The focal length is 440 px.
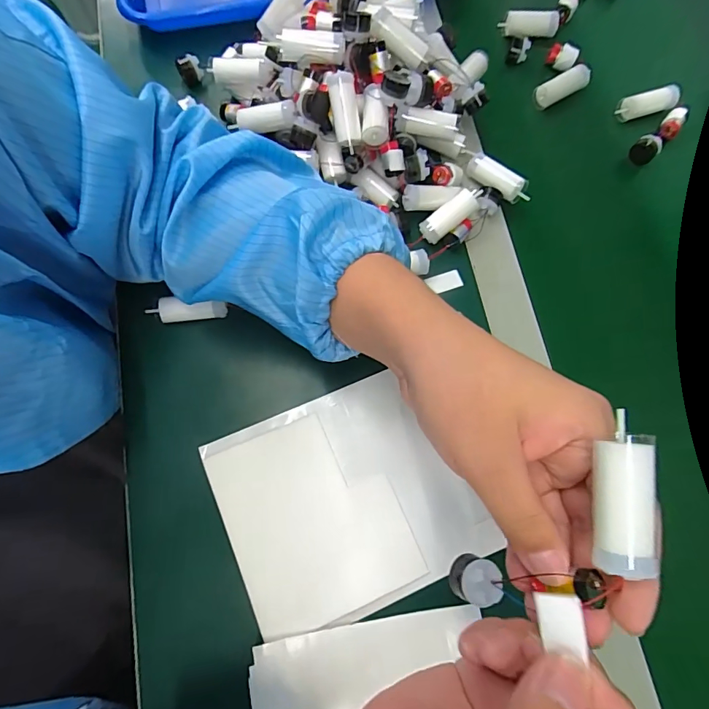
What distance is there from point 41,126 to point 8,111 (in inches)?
0.62

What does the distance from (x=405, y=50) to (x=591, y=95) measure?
0.671ft

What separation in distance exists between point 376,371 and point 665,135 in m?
0.367

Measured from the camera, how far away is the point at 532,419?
0.190 m

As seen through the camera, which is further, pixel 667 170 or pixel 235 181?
pixel 667 170

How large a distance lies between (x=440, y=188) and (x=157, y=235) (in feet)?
0.744

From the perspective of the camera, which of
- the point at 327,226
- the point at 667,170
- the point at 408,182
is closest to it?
the point at 327,226

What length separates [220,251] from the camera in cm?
26.3

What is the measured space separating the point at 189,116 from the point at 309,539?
0.295 meters

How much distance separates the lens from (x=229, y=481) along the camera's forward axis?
0.317 metres

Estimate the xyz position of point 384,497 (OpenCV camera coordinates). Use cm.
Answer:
(2.2, 10.4, 31.7)

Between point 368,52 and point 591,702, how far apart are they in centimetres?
41.0

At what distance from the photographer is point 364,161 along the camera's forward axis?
364 mm

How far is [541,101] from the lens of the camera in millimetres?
422

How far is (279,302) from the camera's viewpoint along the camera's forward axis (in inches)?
10.53

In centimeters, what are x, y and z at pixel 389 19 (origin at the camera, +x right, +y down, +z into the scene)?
(2.7, -25.7, 33.4)

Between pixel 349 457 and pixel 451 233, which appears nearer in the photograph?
pixel 349 457

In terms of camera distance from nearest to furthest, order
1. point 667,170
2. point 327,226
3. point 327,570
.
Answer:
point 327,226
point 327,570
point 667,170

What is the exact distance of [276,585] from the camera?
301mm

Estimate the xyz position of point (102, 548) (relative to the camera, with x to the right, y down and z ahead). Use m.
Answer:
(-0.163, 0.125, 0.281)

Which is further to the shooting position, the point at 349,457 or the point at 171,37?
the point at 171,37

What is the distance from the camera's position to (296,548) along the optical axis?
0.310 meters

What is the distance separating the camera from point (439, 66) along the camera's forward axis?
1.248ft
